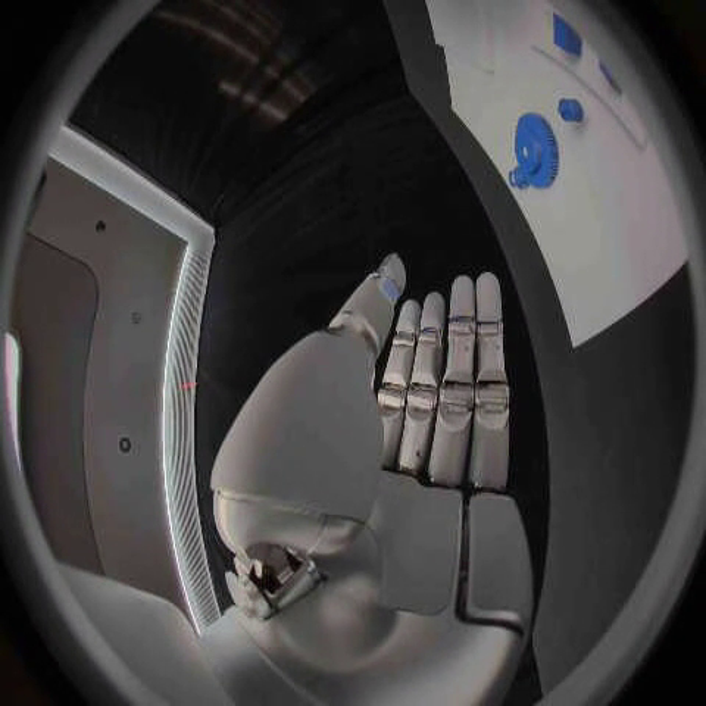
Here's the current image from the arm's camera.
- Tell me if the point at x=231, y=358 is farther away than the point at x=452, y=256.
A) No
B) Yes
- B
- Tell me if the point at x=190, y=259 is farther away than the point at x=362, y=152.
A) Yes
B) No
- A
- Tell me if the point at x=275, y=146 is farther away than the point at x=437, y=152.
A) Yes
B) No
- A
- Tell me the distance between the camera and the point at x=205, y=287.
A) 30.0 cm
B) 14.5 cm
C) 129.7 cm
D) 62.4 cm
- C
